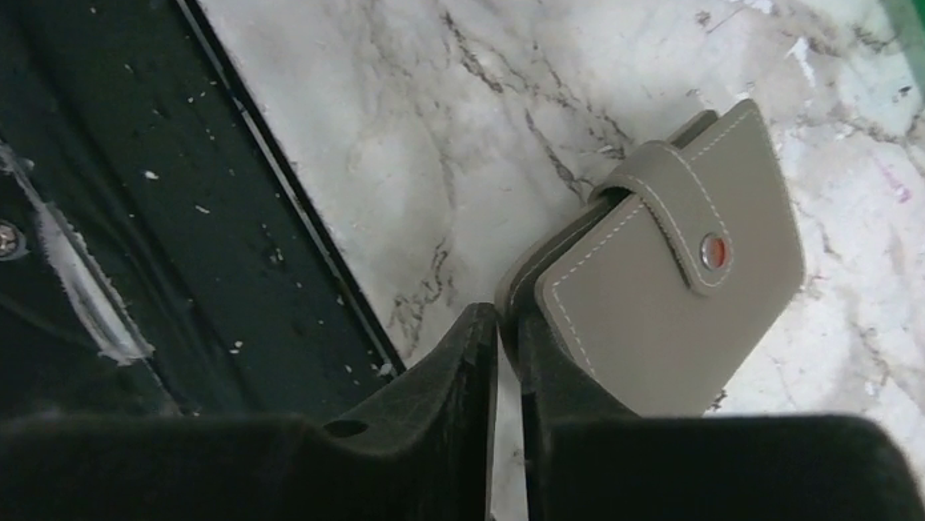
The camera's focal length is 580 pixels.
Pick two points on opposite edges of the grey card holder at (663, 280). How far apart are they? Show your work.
Real size: about 7.0 cm
Opposite edges: (597, 190), (750, 351)
Apparent size = sqrt((750 - 597)^2 + (351 - 190)^2) = 222 px
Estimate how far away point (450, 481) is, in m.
0.082
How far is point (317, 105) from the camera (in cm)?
18.4
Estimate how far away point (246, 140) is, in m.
0.182
